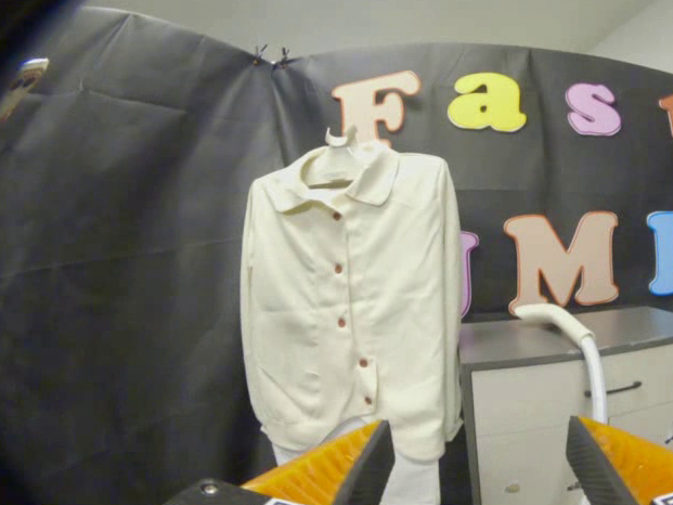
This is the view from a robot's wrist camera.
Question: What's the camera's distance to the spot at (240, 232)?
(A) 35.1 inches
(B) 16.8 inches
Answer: (A) 35.1 inches

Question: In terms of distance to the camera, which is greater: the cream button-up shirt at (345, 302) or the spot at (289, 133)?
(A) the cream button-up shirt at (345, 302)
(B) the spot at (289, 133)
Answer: (B) the spot at (289, 133)

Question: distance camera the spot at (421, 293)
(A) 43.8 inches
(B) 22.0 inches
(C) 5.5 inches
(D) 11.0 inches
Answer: (B) 22.0 inches

